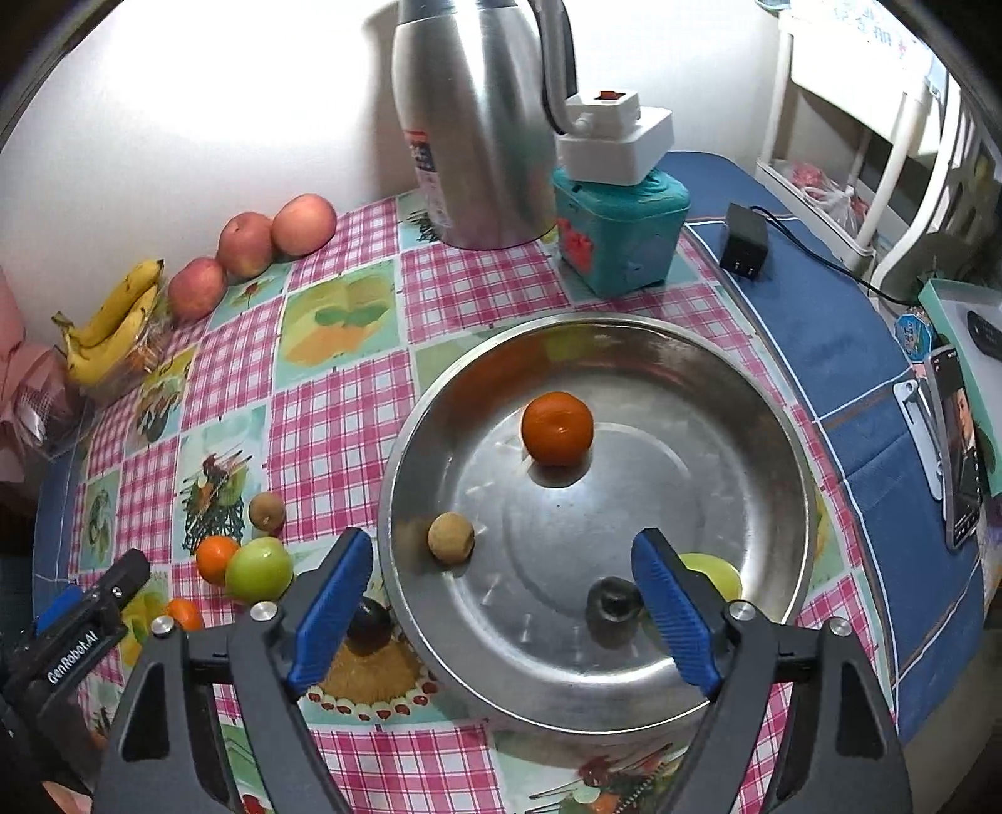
(1) From the viewpoint of the camera, is the steel bowl near column 771, row 439 to the right or left of the steel thermos?
A) left B) right
Solution: B
(2) From the camera's view, does the steel thermos sit to the right or to the left of the black charger?
A) left B) right
Solution: A
(3) So if the dark plum near column 368, row 617 were to go to where the small brown fruit near column 449, row 537 is, what's that move in the camera's left/right, up/down and forward/back?
A) left: 4.4 centimetres, up: 4.5 centimetres and forward: 1.1 centimetres B) right: 4.4 centimetres, up: 4.5 centimetres and forward: 1.1 centimetres C) right: 4.4 centimetres, down: 4.5 centimetres and forward: 1.1 centimetres D) left: 4.4 centimetres, down: 4.5 centimetres and forward: 1.1 centimetres
Solution: B
(4) Is the dark plum down or up from the steel bowl near column 771, row 439 as it appears in the image?
A) down B) up
Solution: A
(5) Tell me whether the teal box near column 617, row 235 is left or right of the steel bowl near column 771, row 439 in the image.
A) right B) left
Solution: B
